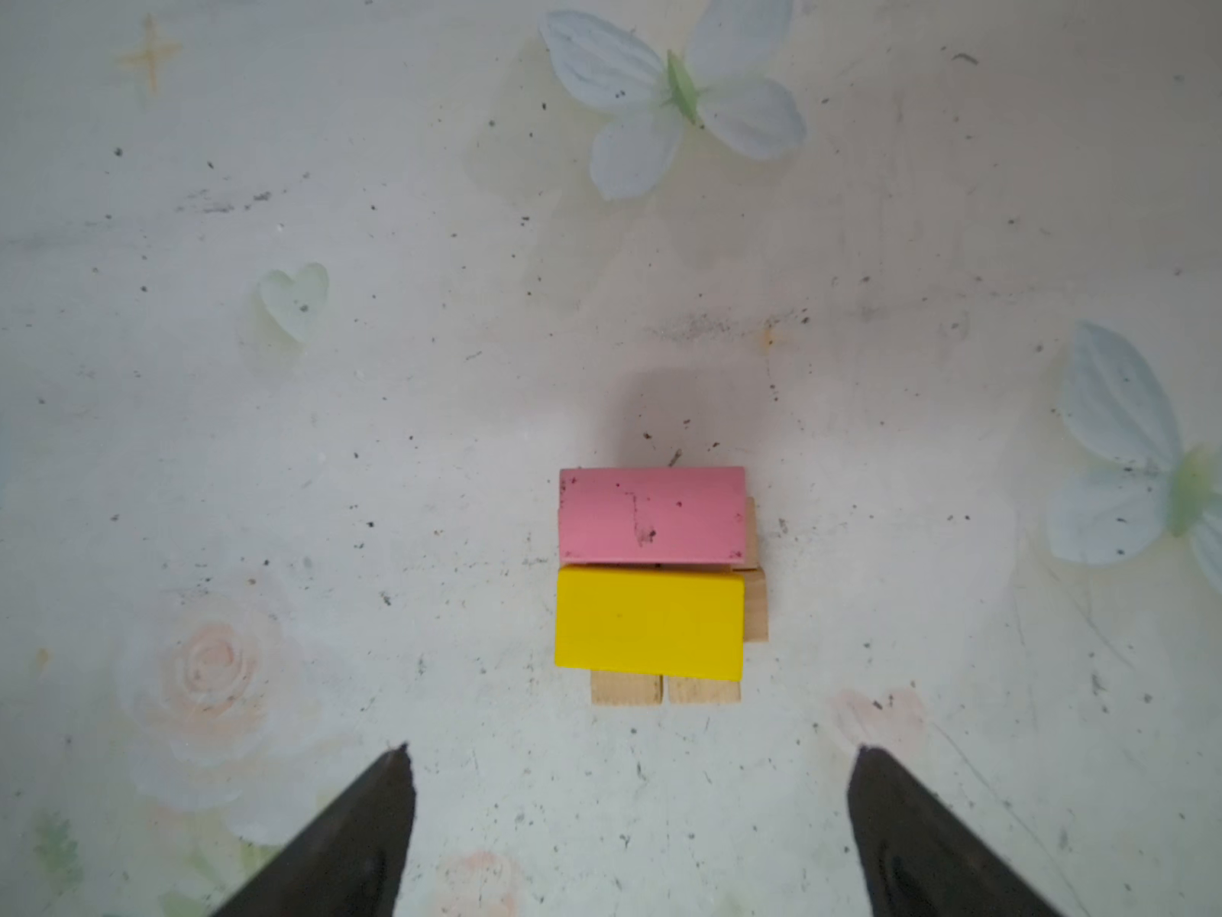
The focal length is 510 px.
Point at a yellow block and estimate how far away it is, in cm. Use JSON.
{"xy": [649, 622], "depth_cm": 16.3}
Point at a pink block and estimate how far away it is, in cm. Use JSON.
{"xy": [634, 513], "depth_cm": 16.4}
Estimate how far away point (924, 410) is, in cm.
19.8
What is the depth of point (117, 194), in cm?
24.2
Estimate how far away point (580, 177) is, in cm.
21.6
